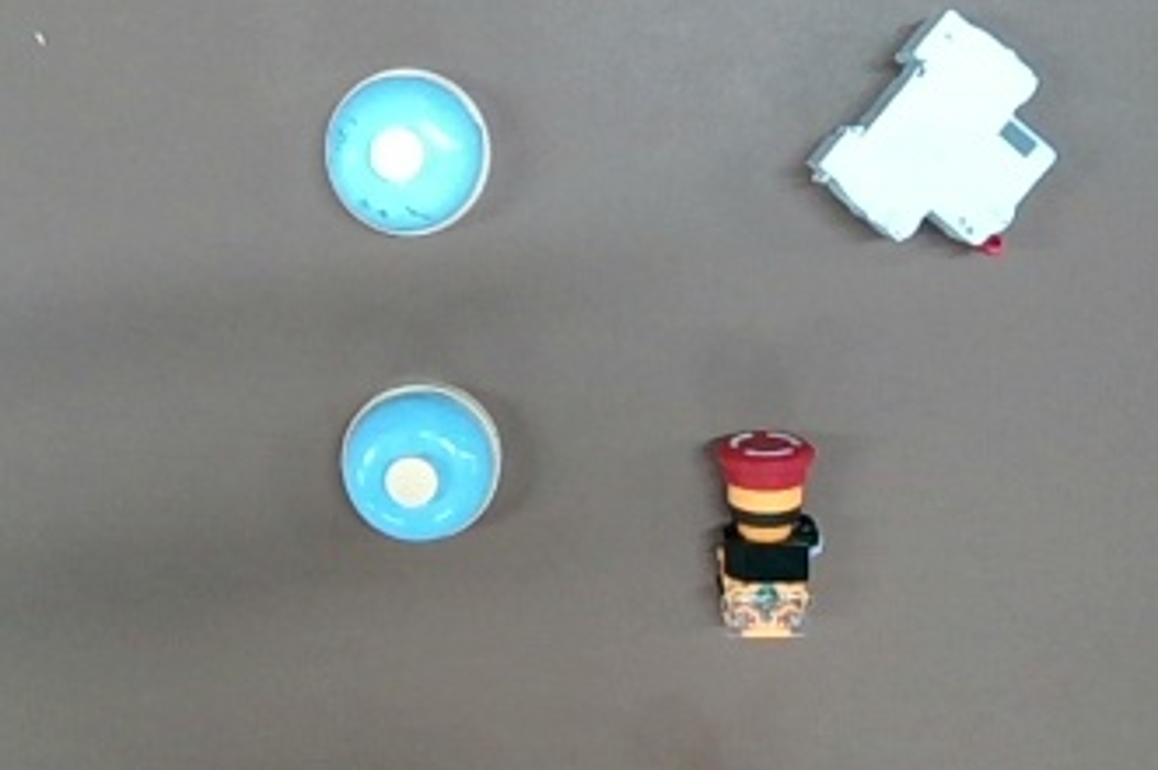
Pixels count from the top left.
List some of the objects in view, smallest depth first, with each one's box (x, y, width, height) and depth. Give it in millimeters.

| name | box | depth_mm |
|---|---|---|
| white plastic device | [808, 10, 249, 238] | 494 |
| blue round cap | [325, 70, 165, 164] | 495 |
| blue round cap | [343, 385, 157, 157] | 513 |
| toy figurine | [714, 430, 108, 210] | 527 |

